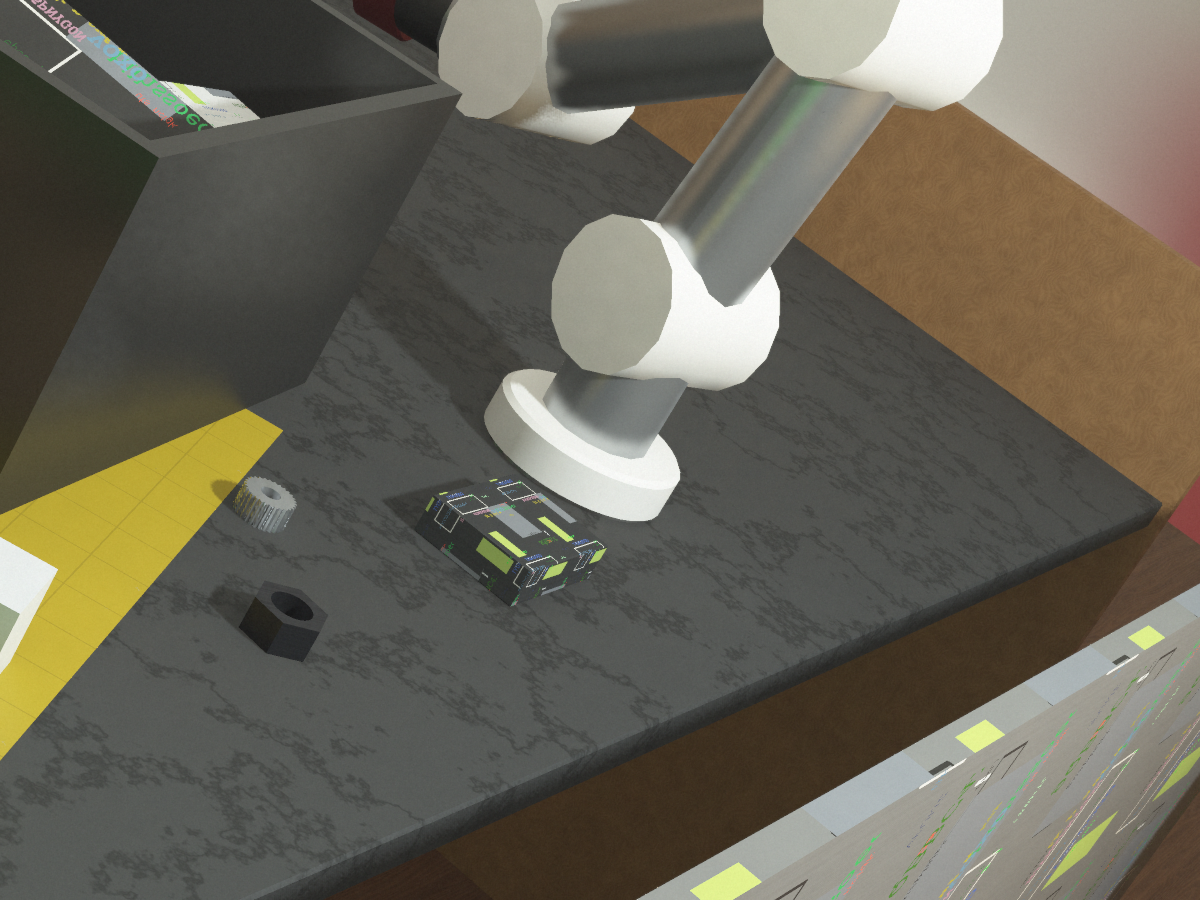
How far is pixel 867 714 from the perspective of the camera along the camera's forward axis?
2657mm

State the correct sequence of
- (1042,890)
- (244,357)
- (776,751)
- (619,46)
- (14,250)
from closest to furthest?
(14,250)
(244,357)
(619,46)
(1042,890)
(776,751)

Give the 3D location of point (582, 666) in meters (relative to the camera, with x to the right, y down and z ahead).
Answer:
(-0.010, 0.128, 1.526)

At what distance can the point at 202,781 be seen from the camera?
1211 mm

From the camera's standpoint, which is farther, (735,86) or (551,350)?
(551,350)

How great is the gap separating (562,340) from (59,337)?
0.520 meters

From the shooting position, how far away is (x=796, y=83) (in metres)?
1.634

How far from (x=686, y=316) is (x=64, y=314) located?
52.6 centimetres

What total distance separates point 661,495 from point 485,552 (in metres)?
0.238

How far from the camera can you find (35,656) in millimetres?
1228

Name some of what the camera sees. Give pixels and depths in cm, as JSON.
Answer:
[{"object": "gear", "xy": [264, 504], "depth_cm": 145.7}, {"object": "box", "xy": [510, 538], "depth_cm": 155.9}]

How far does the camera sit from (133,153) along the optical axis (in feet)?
4.040

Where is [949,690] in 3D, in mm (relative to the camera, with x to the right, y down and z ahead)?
(354, 244, 2613)

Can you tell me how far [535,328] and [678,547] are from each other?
0.990 feet

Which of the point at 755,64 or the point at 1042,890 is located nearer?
the point at 755,64

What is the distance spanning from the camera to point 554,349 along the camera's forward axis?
197.6 centimetres

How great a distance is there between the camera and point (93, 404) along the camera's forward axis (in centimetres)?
135.0

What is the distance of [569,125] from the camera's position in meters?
1.932
